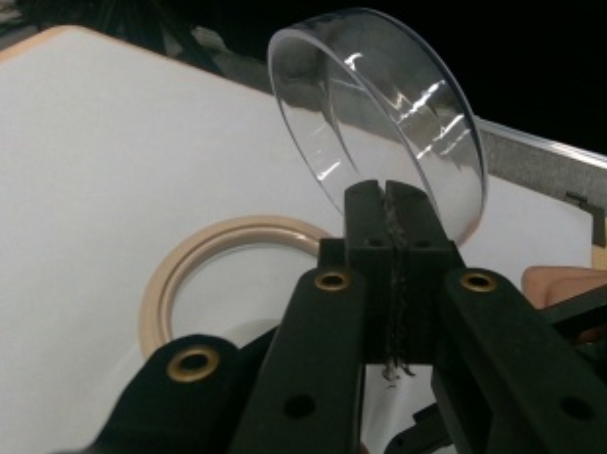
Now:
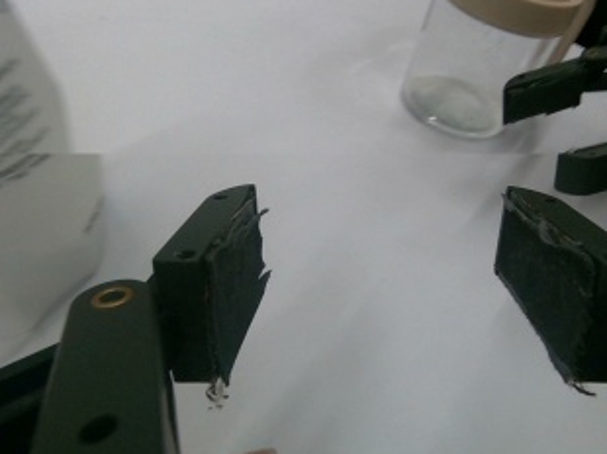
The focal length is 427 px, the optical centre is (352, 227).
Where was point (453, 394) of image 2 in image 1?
out of view
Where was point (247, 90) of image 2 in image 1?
out of view
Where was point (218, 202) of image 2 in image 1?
on the gripper
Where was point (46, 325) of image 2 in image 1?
out of view
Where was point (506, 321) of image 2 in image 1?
out of view
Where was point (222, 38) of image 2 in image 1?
out of view
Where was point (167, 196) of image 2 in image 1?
out of view
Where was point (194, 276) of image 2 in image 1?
on the gripper
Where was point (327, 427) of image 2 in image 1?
out of view
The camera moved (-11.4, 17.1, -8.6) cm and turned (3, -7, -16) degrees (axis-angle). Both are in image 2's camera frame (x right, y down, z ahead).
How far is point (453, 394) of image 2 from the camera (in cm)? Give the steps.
Same point in image 1: out of view, so can't triangulate
Depth ~ 17.1 cm
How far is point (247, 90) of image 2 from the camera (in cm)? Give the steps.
Same point in image 1: out of view, so can't triangulate
Depth ~ 27.0 cm
